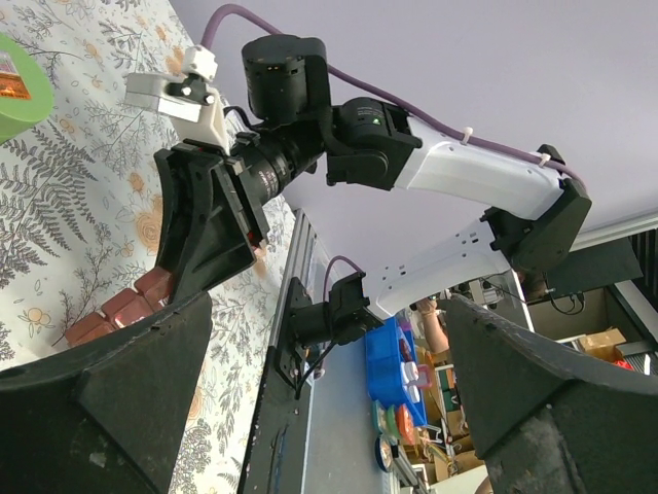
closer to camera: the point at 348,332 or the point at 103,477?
It looks like the point at 103,477 is nearer.
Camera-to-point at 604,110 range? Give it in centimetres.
Close to 72.3 centimeters.
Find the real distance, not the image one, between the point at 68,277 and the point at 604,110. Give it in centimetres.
It comes to 86.2 centimeters.
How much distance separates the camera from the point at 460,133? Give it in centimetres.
The point at 460,133 sits about 39.4 centimeters away.
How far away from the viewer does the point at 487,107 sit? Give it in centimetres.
Depth: 73.3 centimeters.
